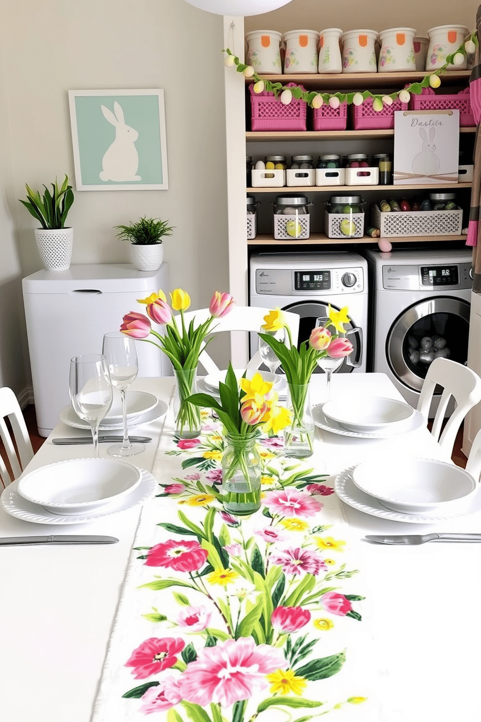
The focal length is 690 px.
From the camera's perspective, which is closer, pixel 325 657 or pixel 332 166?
pixel 325 657

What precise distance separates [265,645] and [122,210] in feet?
10.7

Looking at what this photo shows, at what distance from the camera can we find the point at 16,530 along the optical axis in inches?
44.5

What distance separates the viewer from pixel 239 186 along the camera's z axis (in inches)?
128

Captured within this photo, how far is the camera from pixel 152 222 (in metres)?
3.65

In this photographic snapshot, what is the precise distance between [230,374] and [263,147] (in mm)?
2769

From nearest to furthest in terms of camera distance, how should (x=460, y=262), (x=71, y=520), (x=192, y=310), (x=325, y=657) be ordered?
1. (x=325, y=657)
2. (x=71, y=520)
3. (x=460, y=262)
4. (x=192, y=310)

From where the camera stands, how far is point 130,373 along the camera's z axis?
1493mm

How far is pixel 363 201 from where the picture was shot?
353cm

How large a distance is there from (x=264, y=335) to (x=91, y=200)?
8.72 feet

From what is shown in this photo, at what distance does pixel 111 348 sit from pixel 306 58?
7.24 ft

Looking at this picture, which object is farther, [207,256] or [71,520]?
[207,256]

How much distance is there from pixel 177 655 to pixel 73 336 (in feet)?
8.87

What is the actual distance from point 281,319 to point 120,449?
45 centimetres

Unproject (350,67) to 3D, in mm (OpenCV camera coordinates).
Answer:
(507, -1350, 3160)

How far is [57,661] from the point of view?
0.81 meters

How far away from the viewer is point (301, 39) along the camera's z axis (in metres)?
3.11

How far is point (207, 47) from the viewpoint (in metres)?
3.58

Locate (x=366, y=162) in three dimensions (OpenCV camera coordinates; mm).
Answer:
(629, -988, 3422)

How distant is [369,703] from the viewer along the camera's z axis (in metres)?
0.73

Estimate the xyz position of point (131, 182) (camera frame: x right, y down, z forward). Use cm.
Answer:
(-60, -97, 375)

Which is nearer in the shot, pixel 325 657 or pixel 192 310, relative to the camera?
pixel 325 657

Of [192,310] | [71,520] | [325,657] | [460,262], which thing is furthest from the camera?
[192,310]
